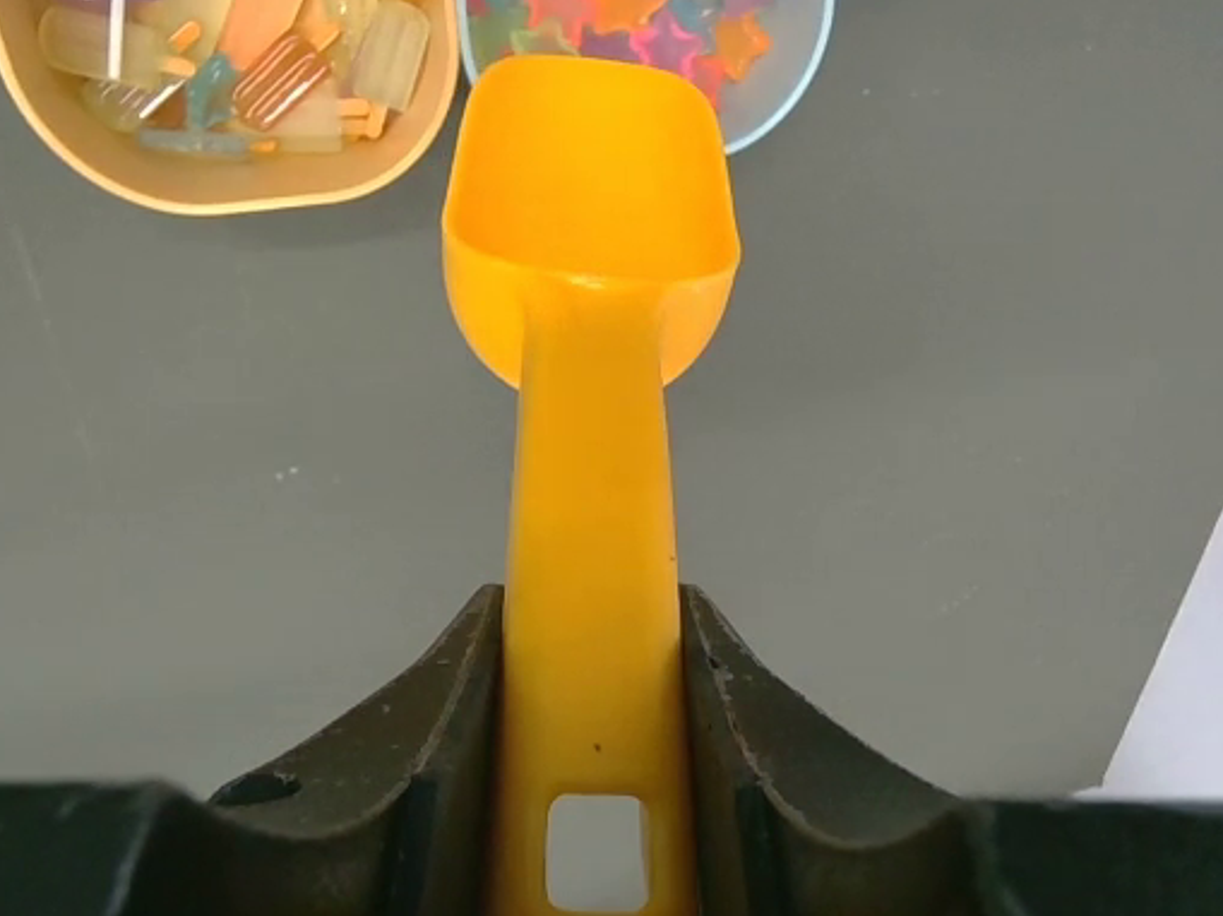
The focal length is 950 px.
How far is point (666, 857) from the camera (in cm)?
10.6
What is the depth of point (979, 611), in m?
0.485
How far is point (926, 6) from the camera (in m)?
0.304
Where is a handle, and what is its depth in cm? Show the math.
Position in the image: (589, 623)
Opposite edges: (505, 652), (678, 652)
Apparent size = 678 - 505 = 173 px
True size ~ 2.2 cm
Depth = focal length * true size / apparent size = 950 * 2.2 / 173 = 12.1 cm
